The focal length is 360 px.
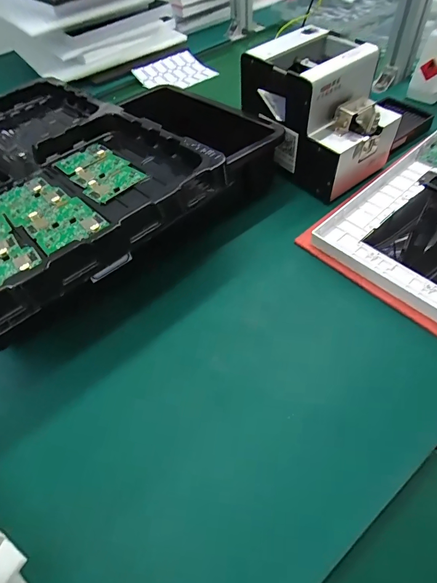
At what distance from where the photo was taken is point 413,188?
0.486 meters

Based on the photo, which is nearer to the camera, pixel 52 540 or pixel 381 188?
pixel 52 540

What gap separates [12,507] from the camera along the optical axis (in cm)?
29.6

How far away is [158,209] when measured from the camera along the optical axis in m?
0.338

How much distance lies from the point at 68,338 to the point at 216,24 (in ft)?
2.812

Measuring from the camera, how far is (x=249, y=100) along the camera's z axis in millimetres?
484

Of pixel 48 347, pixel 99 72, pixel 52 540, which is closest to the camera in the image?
pixel 52 540

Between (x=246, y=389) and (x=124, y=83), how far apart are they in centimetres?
69.4

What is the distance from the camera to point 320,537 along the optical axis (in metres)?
0.291

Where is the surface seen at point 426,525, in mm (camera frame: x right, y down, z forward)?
(166, 186, 284)

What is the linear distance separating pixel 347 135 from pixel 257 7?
28.84 inches

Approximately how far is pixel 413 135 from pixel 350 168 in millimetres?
172

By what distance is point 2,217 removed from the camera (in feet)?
1.283

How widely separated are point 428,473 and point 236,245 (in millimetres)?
306

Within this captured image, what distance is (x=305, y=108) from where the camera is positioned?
16.85 inches

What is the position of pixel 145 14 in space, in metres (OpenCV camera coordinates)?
(-0.149, -0.565, 0.730)

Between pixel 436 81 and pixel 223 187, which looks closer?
pixel 223 187

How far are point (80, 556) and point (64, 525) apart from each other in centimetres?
2.6

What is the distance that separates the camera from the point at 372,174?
52.4cm

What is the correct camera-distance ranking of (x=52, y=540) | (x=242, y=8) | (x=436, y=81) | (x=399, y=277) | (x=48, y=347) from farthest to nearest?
(x=242, y=8) > (x=436, y=81) > (x=399, y=277) > (x=48, y=347) > (x=52, y=540)

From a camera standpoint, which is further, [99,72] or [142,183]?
[99,72]

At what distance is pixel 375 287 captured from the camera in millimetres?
398

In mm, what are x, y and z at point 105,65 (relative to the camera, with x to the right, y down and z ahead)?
(-237, -475, 750)
